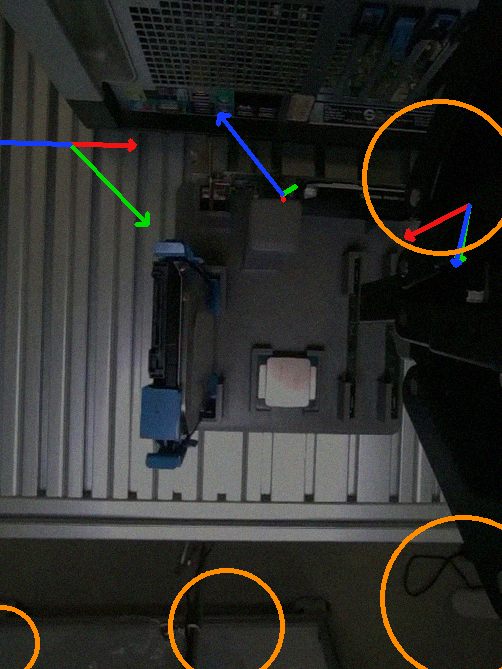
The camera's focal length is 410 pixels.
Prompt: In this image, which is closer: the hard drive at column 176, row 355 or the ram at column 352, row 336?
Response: hard drive

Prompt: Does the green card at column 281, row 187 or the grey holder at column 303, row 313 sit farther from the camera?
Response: grey holder

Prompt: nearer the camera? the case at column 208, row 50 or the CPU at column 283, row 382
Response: case

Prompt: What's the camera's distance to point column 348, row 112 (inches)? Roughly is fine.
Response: 14

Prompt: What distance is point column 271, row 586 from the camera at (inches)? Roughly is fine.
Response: 48

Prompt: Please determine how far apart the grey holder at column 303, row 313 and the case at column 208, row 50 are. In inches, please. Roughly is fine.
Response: 8

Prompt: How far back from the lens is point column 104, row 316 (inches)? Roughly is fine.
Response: 14

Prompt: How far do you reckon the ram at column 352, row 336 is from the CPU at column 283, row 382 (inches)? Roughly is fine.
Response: 3

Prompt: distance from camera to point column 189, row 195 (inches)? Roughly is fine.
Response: 14

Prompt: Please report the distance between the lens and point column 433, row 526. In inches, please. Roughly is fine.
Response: 15

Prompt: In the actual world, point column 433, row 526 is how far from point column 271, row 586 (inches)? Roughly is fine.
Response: 40

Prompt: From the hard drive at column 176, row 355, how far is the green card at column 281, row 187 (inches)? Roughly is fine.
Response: 6

